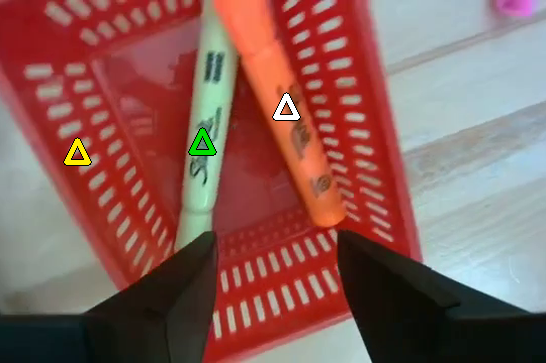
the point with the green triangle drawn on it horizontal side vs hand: left
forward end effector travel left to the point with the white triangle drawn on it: 4.5 centimetres
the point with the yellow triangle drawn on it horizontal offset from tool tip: left 8.0 centimetres
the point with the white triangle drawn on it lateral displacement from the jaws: right 0.8 centimetres
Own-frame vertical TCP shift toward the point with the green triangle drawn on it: up
